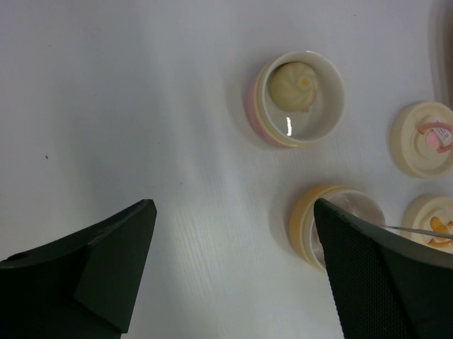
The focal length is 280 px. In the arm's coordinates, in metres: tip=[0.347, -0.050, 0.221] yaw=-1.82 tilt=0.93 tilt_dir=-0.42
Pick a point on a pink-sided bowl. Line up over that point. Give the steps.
Pink-sided bowl: at (333, 113)
Spot straight below the gripper: (196, 190)
Offset right in the image ≈ 0.166 m
Offset up in the image ≈ 0.097 m
Image right, in the arm's axes = (cos(yaw), sin(yaw)) = (cos(-1.82), sin(-1.82)) = (-0.247, -0.969)
Image up, in the arm's axes = (-sin(yaw), cos(yaw)) = (0.969, -0.247)
Move = offset right · image right + offset up · image up = 0.166 · (-0.247, -0.969) + 0.097 · (0.969, -0.247) = (0.053, -0.185) m
Target = tip + move = (0.347, -0.050) + (0.053, -0.185) = (0.400, -0.235) m
Distance to move = √(0.053² + (-0.185)²) = 0.192 m
Lined up before the move (within 0.02 m)? 0.192 ≥ 0.02, so no
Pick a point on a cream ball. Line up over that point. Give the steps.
Cream ball: at (296, 85)
Spot straight below the gripper: (196, 190)
Offset right in the image ≈ 0.110 m
Offset up in the image ≈ 0.124 m
Image right, in the arm's axes = (cos(yaw), sin(yaw)) = (cos(-1.82), sin(-1.82)) = (-0.247, -0.969)
Image up, in the arm's axes = (-sin(yaw), cos(yaw)) = (0.969, -0.247)
Move = offset right · image right + offset up · image up = 0.110 · (-0.247, -0.969) + 0.124 · (0.969, -0.247) = (0.093, -0.137) m
Target = tip + move = (0.347, -0.050) + (0.093, -0.137) = (0.440, -0.187) m
Distance to move = √(0.093² + (-0.137)²) = 0.166 m
Lined up before the move (within 0.02 m)? 0.166 ≥ 0.02, so no
